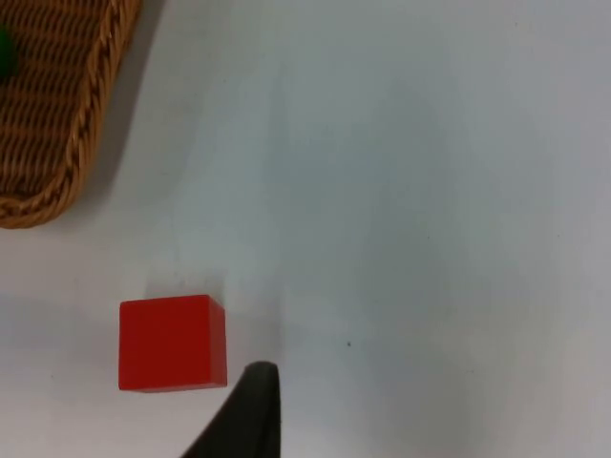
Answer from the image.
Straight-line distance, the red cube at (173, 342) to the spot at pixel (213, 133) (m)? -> 0.159 m
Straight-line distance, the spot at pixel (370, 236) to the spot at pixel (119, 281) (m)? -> 0.164 m
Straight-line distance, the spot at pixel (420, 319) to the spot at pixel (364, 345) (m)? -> 0.038 m
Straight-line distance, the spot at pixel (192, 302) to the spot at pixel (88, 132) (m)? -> 0.119 m
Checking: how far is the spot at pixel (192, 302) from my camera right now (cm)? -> 31.8 cm
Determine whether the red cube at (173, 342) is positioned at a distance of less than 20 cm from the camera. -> No
